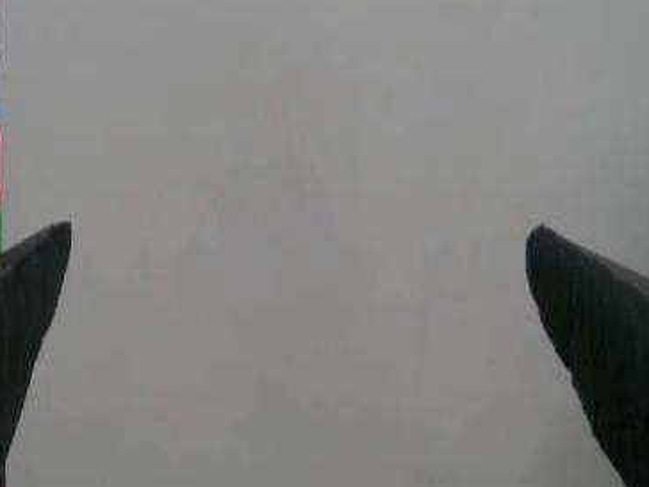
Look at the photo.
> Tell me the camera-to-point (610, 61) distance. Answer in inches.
16.9
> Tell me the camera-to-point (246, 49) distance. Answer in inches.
16.9
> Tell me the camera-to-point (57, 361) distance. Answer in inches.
17.5
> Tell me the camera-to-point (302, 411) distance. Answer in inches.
17.6
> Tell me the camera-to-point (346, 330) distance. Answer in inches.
17.4
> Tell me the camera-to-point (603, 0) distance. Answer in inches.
16.8
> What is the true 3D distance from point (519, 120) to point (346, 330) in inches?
6.6
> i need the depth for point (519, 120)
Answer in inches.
17.0
